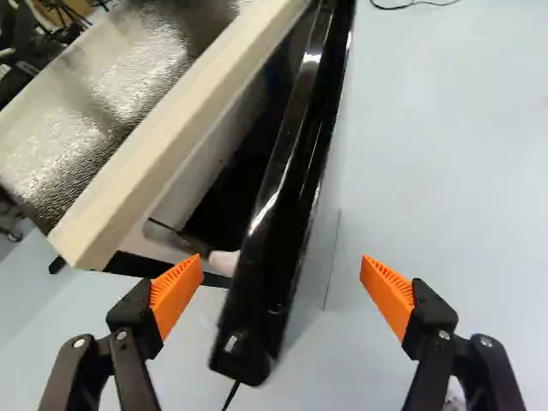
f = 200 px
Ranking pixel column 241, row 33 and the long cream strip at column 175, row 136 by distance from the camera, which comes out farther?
pixel column 241, row 33
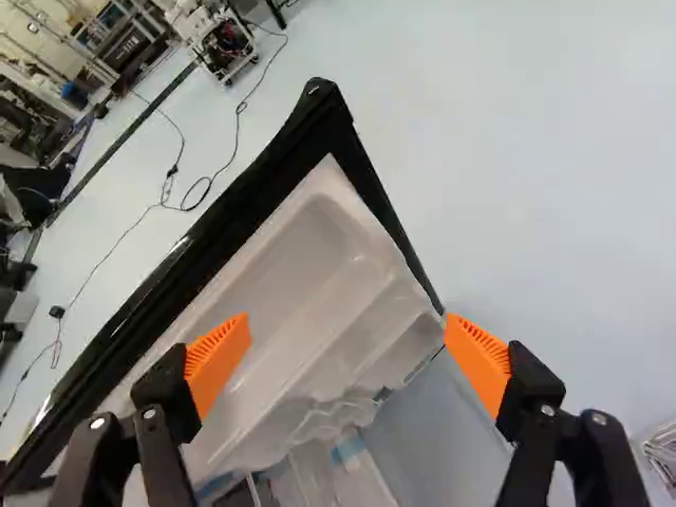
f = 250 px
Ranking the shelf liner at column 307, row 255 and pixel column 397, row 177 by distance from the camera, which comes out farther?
pixel column 397, row 177
